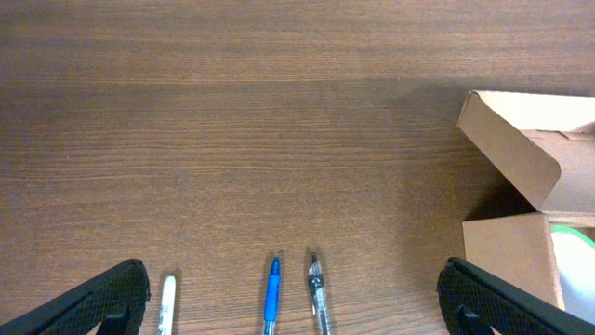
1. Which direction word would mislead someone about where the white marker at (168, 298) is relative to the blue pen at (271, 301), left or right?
right
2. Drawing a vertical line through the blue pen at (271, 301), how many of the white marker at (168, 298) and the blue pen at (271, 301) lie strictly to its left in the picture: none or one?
one
